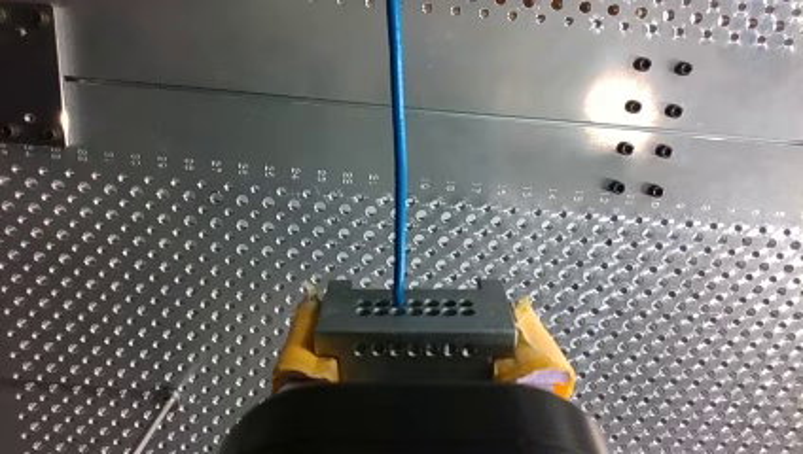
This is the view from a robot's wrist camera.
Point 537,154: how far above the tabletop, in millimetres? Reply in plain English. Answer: Point 537,154 is 0 millimeters above the tabletop.
